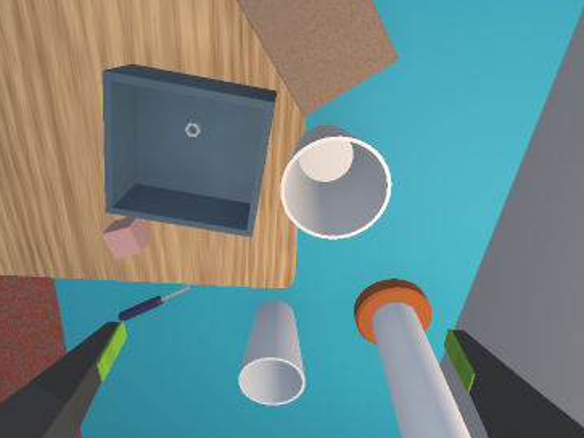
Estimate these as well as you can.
Q1. Identify the one closer to the camera: the screwdriver at (147, 305) or the cup at (335, 184). Answer in a sentence.
A1. For the screwdriver at (147, 305) versus the cup at (335, 184), closer to the camera is the cup.

Q2. Which one is less deep in the scene, the point at (551, 192) or the block at (126, 237)? Answer in a sentence.
A2. Depth-wise, of the point at (551, 192) and the block at (126, 237), the nearer is the block at (126, 237).

Q3. How far off is the bin at (180, 161) from whoever took this picture (centimeters)? No need to be exact. Answer in a sentence.
A3. Relative to the camera, the bin at (180, 161) sits at a depth of 39 centimetres.

Q4. Could you estimate how far the point at (248, 81) is from the camera (centimeters)? No need to be exact. Answer in a sentence.
A4. The point at (248, 81) appears at a camera distance of 36 centimetres.

Q5. In terms of depth, which comes first from the camera: the point at (189, 408) or the point at (254, 58)? Answer in a sentence.
A5. Measured from the camera, the closer of the point at (189, 408) and the point at (254, 58) is the point at (254, 58).

Q6. Please tell me whether the point at (565, 218) or the point at (129, 226) is farther from the camera. Answer in a sentence.
A6. Between the point at (565, 218) and the point at (129, 226), the one lying at greater depth is the point at (565, 218).

Q7. i need the depth for the point at (174, 401)
(in centimeters) No need to be exact. Answer in a sentence.
A7. Seen from the camera, the point at (174, 401) lies at a depth of 56 centimetres.

Q8. How far does the block at (126, 237) sit from the point at (248, 81) (centimeters)? No need to be exact. Answer in a sentence.
A8. The direct distance between the point at (248, 81) and the block at (126, 237) works out to 20 centimetres.

